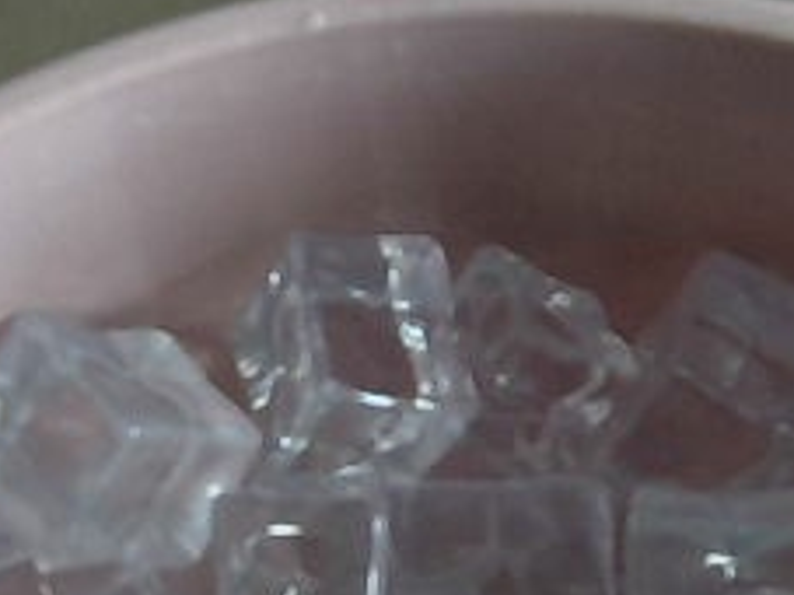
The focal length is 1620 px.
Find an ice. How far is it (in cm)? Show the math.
Pixel: (89, 435)
Edge pixels: (13, 531), (188, 355)
Size in the image = √((188 − 13)² + (531 − 355)²) = 248 px
Physical size ≈ 2.7 cm
Distance = focal length × physical size / size in the image = 1620 × 2.7 / 248 = 17.6 cm
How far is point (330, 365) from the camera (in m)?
0.178
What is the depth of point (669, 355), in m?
0.183
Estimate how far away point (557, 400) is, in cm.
18.1
